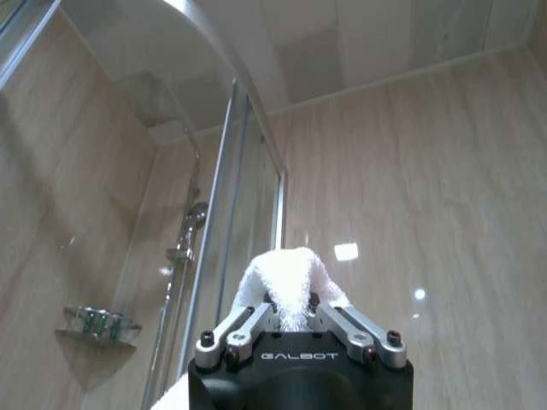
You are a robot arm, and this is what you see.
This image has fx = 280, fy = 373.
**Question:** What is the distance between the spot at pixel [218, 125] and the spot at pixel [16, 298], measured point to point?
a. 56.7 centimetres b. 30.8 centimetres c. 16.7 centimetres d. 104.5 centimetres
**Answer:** d. 104.5 centimetres

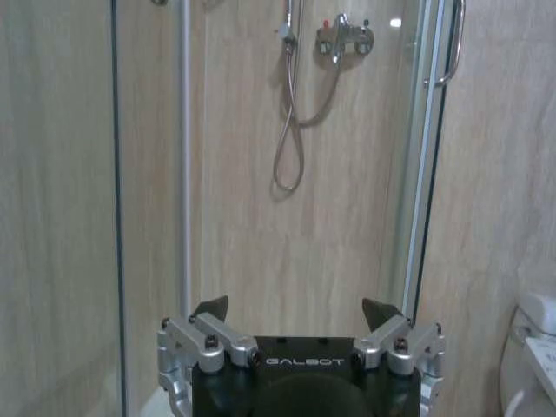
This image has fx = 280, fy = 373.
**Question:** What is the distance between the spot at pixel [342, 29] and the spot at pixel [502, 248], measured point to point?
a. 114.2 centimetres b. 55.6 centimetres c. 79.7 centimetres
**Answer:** c. 79.7 centimetres

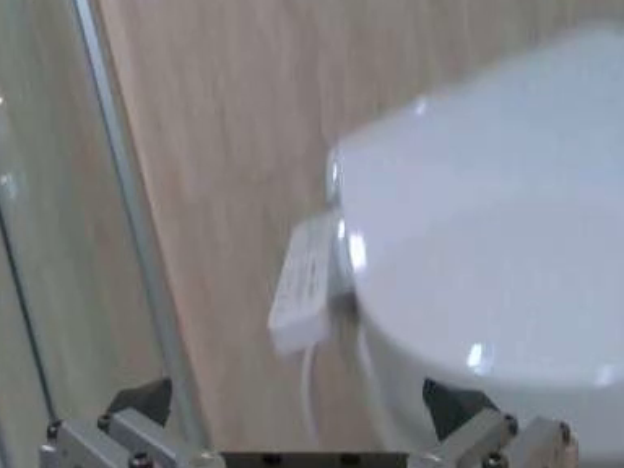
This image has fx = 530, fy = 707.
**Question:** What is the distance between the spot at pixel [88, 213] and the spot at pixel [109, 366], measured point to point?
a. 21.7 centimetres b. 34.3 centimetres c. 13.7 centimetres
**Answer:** a. 21.7 centimetres

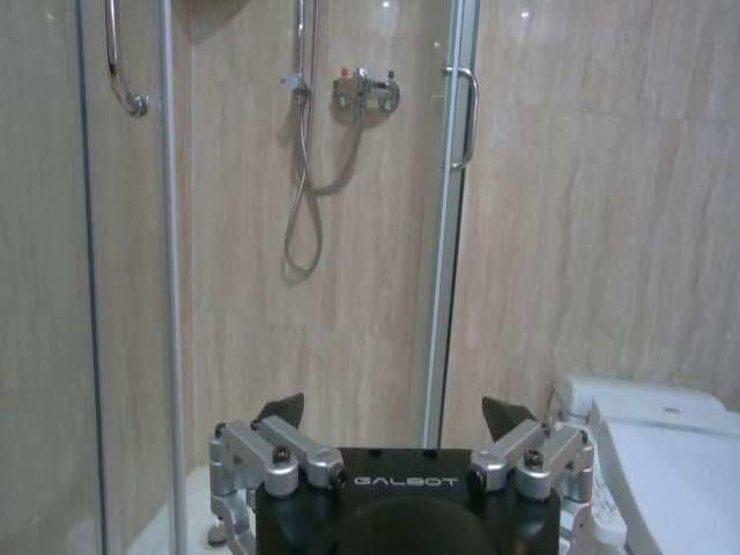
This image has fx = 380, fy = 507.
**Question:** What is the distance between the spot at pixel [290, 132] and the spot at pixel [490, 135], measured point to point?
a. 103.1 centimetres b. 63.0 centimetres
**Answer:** b. 63.0 centimetres

